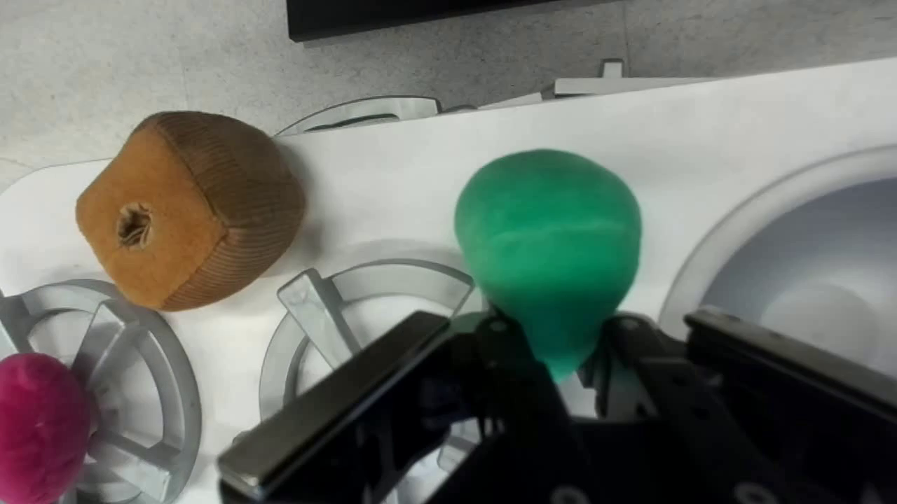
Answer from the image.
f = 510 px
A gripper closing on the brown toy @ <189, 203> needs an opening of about 86 mm.
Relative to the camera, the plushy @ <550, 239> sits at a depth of 129 mm.
